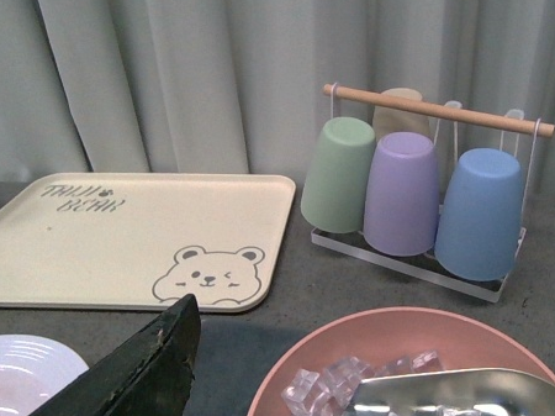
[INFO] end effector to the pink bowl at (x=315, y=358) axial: 16.2 centimeters.
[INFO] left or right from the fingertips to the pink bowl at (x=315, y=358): Left.
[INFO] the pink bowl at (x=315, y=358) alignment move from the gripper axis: 3.3 centimeters to the left; 19.7 centimeters down.
